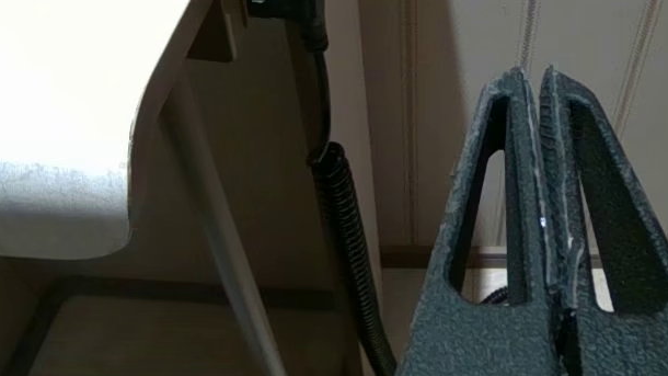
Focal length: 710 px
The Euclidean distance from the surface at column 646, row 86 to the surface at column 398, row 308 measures 522 mm.
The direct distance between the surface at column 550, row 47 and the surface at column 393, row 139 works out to 248 mm.
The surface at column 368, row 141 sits 909 mm from the camera.
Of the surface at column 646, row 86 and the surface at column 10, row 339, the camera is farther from the surface at column 10, row 339.
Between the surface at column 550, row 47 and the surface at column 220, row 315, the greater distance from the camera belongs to the surface at column 220, row 315.
